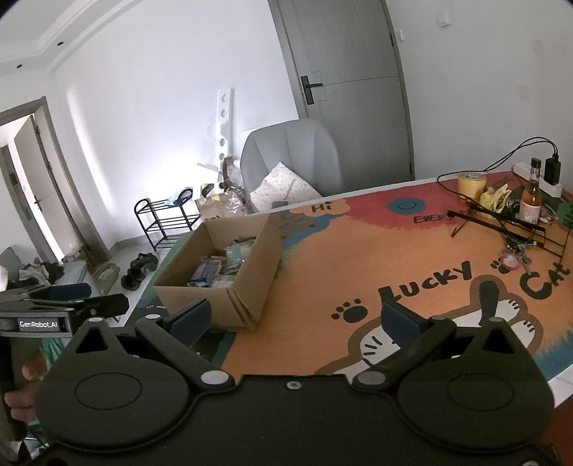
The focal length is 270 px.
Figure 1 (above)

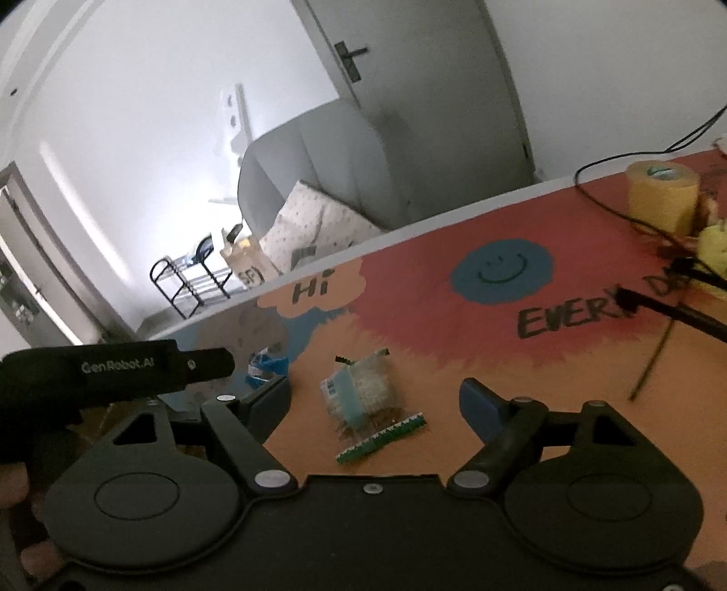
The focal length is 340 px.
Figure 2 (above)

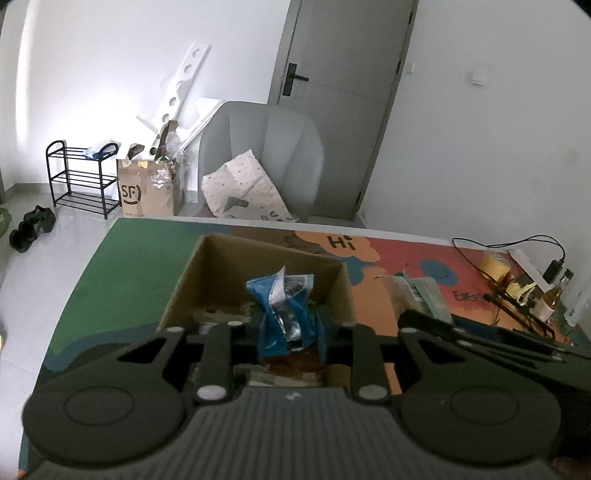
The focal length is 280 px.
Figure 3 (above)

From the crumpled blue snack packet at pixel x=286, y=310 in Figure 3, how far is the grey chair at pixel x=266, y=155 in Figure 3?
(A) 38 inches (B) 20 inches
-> A
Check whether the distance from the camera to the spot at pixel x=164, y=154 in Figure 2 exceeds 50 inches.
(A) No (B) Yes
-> B
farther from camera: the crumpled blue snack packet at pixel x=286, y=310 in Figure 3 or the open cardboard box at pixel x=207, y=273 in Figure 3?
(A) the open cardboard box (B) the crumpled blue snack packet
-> A
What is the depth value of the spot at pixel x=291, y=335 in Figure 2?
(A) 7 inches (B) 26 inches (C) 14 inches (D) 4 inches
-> C
